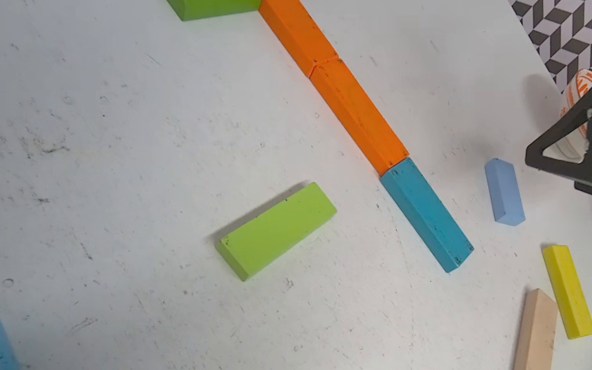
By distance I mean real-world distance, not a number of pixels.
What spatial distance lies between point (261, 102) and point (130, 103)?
0.262 ft

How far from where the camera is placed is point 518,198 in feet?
1.180

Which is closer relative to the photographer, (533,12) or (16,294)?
(16,294)

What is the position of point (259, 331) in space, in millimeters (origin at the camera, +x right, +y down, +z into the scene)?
(-19, 79, 225)

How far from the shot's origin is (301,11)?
340 mm

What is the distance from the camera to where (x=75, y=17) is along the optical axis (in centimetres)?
28.0

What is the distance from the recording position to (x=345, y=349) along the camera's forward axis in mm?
235

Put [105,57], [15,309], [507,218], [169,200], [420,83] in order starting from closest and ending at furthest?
[15,309] < [169,200] < [105,57] < [507,218] < [420,83]

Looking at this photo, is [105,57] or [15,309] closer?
[15,309]

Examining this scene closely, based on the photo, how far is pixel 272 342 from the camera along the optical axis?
22.3cm

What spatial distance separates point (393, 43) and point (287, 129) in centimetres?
17.3

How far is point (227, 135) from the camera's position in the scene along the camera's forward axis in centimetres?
28.0

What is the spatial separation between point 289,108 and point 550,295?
11.35 inches

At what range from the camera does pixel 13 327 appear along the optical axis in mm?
194

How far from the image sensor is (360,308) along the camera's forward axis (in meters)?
0.253

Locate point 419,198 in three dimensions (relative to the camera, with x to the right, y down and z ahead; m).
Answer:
(0.099, 0.010, 0.302)

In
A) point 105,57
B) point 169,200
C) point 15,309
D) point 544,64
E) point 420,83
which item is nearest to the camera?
point 15,309

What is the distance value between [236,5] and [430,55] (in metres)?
0.204

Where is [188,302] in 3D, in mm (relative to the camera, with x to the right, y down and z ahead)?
(-54, 60, 220)

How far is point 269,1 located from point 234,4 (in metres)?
0.026

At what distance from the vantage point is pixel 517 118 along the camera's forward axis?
1.466ft

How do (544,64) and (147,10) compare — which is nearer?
(147,10)

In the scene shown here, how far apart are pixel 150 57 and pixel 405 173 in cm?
18.3
